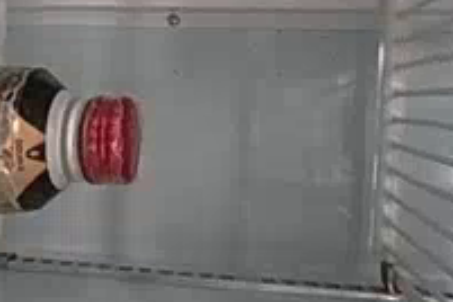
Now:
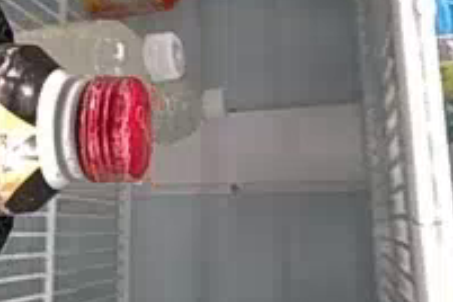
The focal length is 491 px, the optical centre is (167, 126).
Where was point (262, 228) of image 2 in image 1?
[212, 80]
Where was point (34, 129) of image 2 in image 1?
moved
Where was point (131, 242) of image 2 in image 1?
hidden
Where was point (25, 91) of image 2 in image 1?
moved
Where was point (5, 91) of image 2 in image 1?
moved
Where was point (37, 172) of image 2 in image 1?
moved
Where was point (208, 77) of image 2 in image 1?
out of view
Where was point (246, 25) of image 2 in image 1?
out of view
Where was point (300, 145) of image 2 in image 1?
out of view
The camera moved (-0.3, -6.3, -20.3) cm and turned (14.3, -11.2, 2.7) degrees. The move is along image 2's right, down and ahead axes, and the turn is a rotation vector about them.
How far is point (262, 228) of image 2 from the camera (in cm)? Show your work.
Match in image 1: (212, 80)
Lens distortion: small
Corrected for the turn = (212, 80) rotated by (-14.3, 11.2, -2.7) degrees = (314, 200)
Shift in x = 314 − 262 = 52 px
Pixels from centre = 314 − 167 = 147 px
Depth = (focal length × move right − pixels from centre × move ahead) ÷ shift = (491 × (-0.3) − 147 × (-20.3)) ÷ 52 = (-147.3 − (-2984.1)) ÷ 52 = 2836.8 ÷ 52 = 54.6 cm
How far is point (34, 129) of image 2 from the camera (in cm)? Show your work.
Match in image 1: it moved, so can't triangulate
Depth by eye ≈ 16.6 cm
